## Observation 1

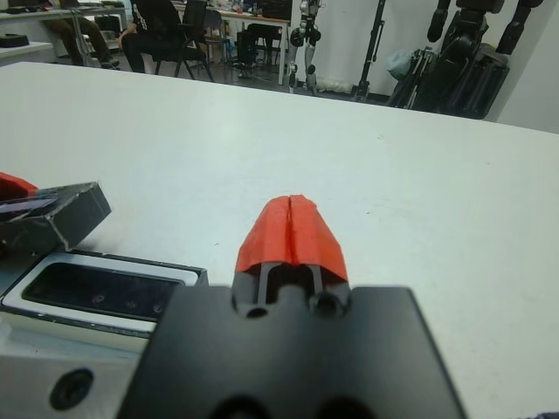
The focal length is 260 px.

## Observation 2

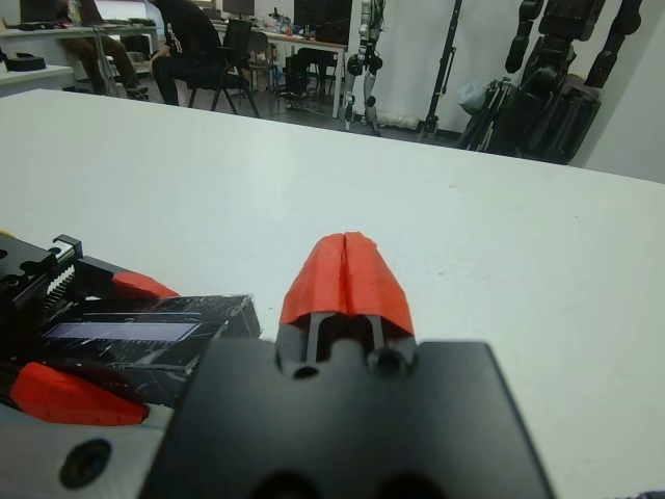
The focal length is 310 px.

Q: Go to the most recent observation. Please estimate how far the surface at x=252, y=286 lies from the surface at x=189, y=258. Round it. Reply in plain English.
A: The distance of the surface at x=252, y=286 from the surface at x=189, y=258 is about 6 cm.
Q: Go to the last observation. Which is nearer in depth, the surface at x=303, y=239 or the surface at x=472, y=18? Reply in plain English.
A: Looking at the surface at x=303, y=239 and the surface at x=472, y=18, the camera sits closer to the surface at x=303, y=239.
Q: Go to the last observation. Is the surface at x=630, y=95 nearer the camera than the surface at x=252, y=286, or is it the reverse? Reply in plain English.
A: Of the surface at x=252, y=286 and the surface at x=630, y=95, the one nearer the lens is the surface at x=252, y=286.
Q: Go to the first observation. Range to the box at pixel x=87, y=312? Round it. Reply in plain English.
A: The box at pixel x=87, y=312 is at a depth of 14 cm.
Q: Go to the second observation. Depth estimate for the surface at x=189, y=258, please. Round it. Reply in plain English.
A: In camera coordinates, the surface at x=189, y=258 has a depth of 23 cm.
